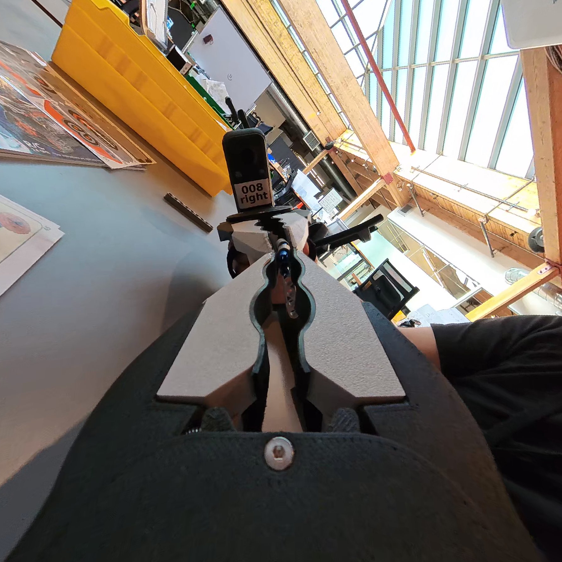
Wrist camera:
In the comparison between the small blue pin at pixel (283, 253) and the grey table at pixel (100, 270), the closer to the camera is the small blue pin.
The depth of the yellow bin at pixel (132, 84) is 360mm.
From the lens, pixel (165, 258) is about 237mm away.
The distance between the lens and the black beam at pixel (187, 211) is 333mm.
The direct distance between the grey table at pixel (100, 270) and pixel (221, 270) works out to 146mm.
The Euclidean distance from the black beam at pixel (187, 211) to the yellow bin at pixel (132, 84) measures 209mm.
The Euclidean distance from the small blue pin at pixel (283, 253) to pixel (113, 44) measures 410mm.
